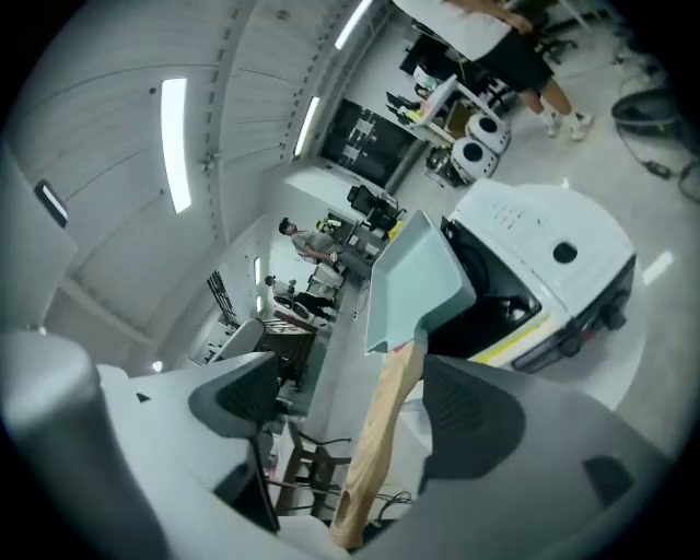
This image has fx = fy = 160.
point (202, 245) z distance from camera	209.0 cm
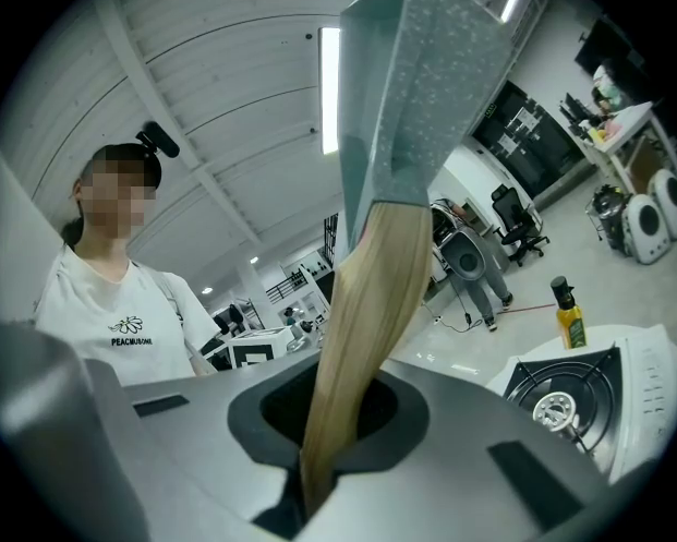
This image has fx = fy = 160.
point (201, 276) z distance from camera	257.4 cm
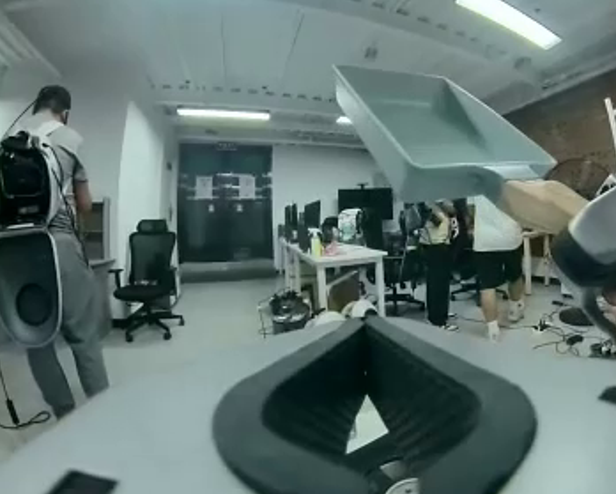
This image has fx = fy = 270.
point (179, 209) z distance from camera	482.9 cm
